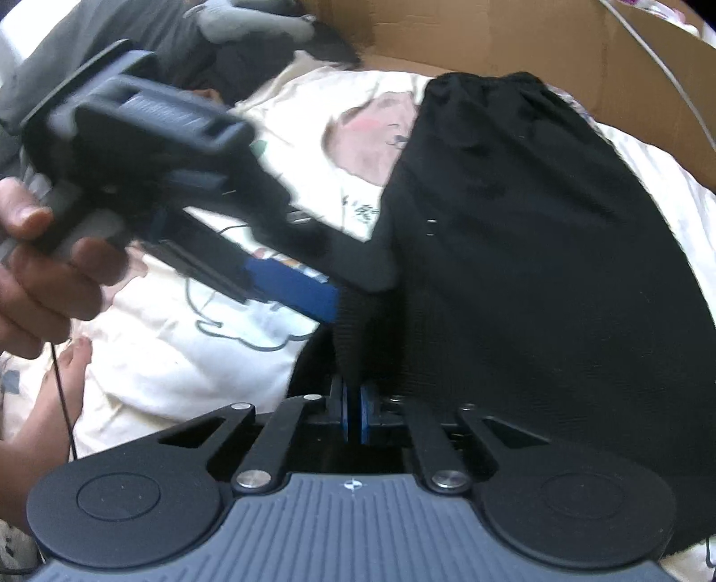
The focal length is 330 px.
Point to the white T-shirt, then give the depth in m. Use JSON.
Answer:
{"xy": [188, 358], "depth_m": 0.266}

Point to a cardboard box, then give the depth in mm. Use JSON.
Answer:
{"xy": [514, 40], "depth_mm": 379}

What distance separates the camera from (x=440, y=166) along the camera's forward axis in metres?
0.30

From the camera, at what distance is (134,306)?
0.31 meters

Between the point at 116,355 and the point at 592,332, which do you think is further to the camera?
the point at 116,355

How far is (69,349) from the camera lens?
302 mm

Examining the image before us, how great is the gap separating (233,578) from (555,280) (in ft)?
0.88

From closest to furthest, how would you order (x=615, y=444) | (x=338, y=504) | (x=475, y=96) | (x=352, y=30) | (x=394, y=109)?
1. (x=338, y=504)
2. (x=615, y=444)
3. (x=475, y=96)
4. (x=394, y=109)
5. (x=352, y=30)

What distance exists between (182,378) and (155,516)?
9.53 inches

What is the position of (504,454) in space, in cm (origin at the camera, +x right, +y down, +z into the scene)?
(3.4, 3.4, 6.4)

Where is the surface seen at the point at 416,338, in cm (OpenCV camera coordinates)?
(4.4, 2.5, 22.9)

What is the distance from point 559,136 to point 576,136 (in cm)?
2.4

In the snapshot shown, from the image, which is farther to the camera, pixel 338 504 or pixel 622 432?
pixel 622 432

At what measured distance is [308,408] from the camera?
95mm

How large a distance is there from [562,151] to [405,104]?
23.8cm

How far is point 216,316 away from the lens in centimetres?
28.3

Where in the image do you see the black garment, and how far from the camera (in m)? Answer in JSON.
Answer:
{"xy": [537, 268], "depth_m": 0.236}

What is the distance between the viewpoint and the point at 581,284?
0.22 meters

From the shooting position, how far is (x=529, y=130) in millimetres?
308

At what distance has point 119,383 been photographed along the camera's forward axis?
263 mm
